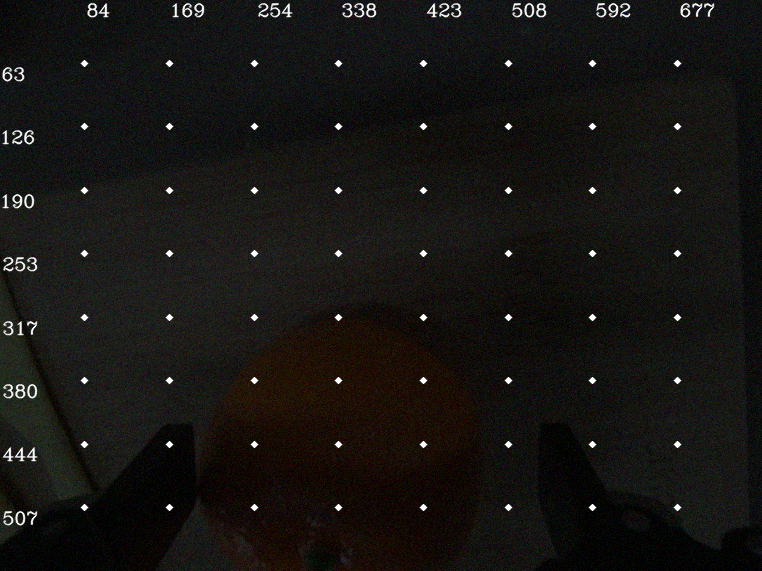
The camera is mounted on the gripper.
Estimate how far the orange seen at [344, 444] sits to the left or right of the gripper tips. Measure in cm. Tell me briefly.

Around 0.4 centimeters to the left.

